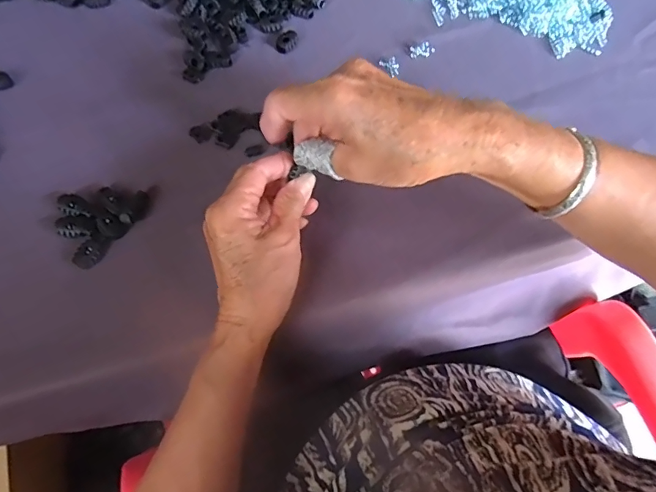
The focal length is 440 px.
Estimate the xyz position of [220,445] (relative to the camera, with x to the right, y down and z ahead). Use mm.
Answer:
(-64, 119, 264)

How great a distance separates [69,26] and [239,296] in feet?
1.08

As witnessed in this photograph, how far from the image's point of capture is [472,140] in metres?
0.24

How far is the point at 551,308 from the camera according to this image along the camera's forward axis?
41.3 centimetres

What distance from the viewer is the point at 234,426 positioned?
0.887 ft

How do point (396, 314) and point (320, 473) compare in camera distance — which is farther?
point (396, 314)

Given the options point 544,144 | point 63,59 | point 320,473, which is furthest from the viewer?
point 63,59

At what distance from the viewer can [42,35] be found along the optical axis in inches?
16.16

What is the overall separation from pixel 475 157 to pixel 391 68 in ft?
0.68

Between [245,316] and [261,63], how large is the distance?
0.25m

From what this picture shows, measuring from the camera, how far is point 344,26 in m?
0.43

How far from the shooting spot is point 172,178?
36.6cm

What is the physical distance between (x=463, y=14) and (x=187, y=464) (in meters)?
0.46

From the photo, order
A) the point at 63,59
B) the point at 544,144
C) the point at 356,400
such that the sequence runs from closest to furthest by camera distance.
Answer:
the point at 544,144 → the point at 356,400 → the point at 63,59

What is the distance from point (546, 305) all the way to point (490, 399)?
135mm

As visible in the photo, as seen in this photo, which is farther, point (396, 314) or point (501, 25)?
point (501, 25)

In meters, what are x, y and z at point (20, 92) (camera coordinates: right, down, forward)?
(-0.271, -0.136, 0.390)

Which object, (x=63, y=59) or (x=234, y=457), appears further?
(x=63, y=59)

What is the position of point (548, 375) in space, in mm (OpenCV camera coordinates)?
(205, 121, 412)

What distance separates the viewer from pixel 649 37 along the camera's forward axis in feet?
1.46

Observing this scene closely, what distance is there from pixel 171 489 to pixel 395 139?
0.24m

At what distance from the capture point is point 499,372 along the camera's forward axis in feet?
1.20

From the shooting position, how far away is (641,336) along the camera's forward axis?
37.4cm
